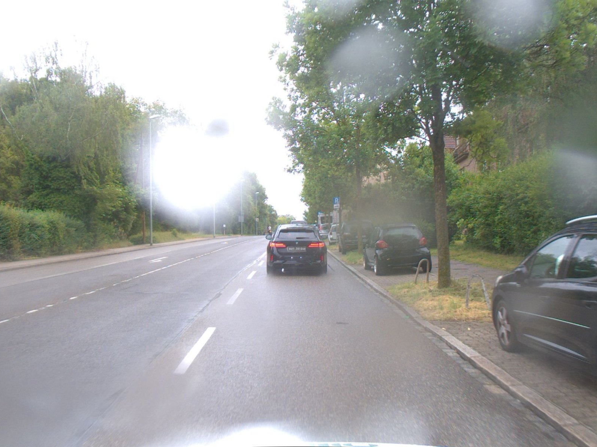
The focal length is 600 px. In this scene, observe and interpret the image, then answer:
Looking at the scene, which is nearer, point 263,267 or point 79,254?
point 263,267

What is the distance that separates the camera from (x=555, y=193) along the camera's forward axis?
15001 mm

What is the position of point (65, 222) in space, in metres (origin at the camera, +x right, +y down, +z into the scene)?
(-13.69, -0.04, 35.50)

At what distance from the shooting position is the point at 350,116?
24.1m

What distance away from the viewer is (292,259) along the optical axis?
695 inches

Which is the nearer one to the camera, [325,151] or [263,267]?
[263,267]

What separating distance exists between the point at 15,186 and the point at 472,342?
44.2 meters

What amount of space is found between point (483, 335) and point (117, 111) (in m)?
32.4

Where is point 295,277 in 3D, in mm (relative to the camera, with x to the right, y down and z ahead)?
(-80, 1508, 17667)

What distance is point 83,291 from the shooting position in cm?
1420

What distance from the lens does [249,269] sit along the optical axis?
67.8ft

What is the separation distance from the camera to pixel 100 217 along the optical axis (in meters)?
46.2

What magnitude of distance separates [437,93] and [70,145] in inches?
1177

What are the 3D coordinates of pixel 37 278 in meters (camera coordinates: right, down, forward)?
(-8.36, 1.69, 19.37)

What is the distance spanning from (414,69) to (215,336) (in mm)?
5722

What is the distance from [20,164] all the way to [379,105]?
39.4 meters

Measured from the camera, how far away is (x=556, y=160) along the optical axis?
14.7 meters

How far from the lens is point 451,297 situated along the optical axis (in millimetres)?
11168

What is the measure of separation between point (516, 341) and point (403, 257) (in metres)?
10.7

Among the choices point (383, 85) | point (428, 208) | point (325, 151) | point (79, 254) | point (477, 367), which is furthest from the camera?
point (79, 254)

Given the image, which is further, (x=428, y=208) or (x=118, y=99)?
(x=118, y=99)

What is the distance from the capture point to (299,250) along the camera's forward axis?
17701 mm

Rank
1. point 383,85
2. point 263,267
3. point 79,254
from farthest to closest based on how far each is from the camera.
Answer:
point 79,254
point 263,267
point 383,85
